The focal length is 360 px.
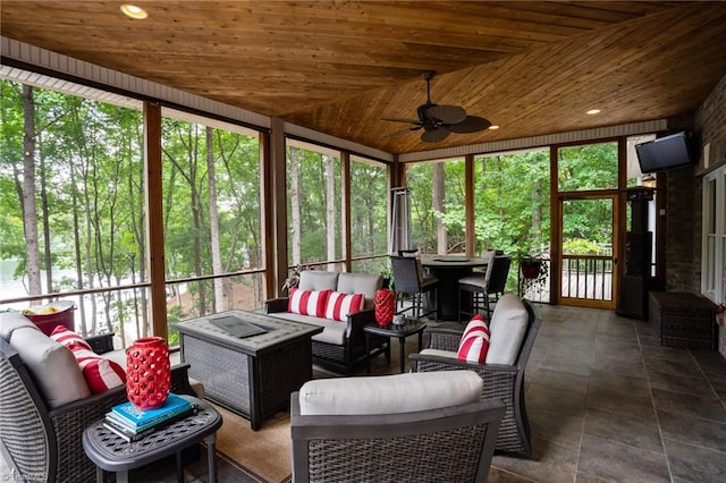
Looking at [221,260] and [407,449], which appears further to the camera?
[221,260]

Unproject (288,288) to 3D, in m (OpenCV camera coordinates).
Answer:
(-1.06, 0.67, 5.10)

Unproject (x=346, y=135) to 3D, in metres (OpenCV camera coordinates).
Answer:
(-0.31, -1.99, 6.68)

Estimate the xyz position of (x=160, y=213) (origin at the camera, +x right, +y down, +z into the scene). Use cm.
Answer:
(-227, -31, 400)

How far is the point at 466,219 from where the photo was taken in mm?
7461

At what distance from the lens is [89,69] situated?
3.45 meters

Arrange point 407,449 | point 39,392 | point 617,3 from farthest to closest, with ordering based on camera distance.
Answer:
point 617,3 → point 39,392 → point 407,449

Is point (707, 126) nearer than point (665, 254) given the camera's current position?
Yes

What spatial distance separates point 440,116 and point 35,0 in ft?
10.8

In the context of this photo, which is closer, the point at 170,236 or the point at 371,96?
the point at 371,96

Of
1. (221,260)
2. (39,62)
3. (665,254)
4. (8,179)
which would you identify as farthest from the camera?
(221,260)

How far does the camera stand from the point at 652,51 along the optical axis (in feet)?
11.1

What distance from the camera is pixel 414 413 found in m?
1.12

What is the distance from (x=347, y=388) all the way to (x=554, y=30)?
328cm

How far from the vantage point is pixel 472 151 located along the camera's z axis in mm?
7301

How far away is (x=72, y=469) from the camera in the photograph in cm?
175

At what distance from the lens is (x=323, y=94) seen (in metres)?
4.46

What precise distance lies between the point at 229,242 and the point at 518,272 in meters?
5.90

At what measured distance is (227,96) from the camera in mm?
4492

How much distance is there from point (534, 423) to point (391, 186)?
6.29 m

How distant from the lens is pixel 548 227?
7.04 metres

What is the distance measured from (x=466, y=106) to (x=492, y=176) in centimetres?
354

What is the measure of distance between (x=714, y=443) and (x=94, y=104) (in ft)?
24.0
